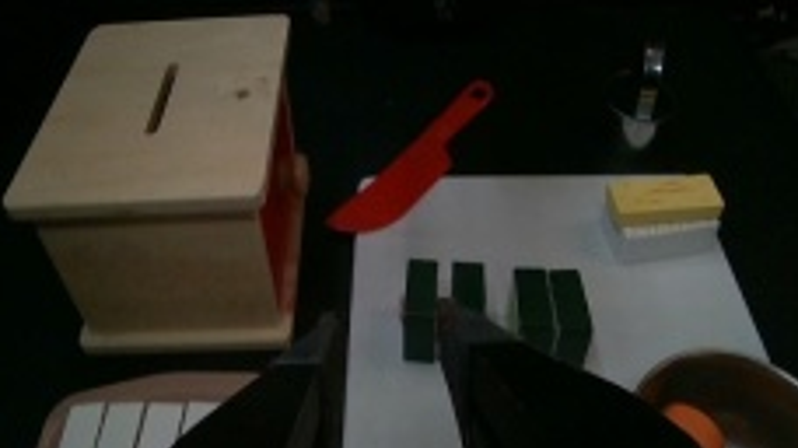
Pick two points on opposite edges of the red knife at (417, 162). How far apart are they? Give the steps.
Physical size ≈ 3.4 cm
Edges: (407, 151), (436, 182)
Size in the image = √((436 - 407)² + (182 - 151)²) = 42 px
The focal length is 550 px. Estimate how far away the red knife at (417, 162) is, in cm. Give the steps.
Distance = focal length × physical size / size in the image = 550 × 3.4 / 42 = 44.5 cm
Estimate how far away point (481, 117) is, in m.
0.495
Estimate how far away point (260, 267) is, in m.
0.341
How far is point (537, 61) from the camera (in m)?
0.540
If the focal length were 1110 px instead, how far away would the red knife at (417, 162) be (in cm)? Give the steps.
Distance = focal length × physical size / size in the image = 1110 × 3.4 / 42 = 89.9 cm
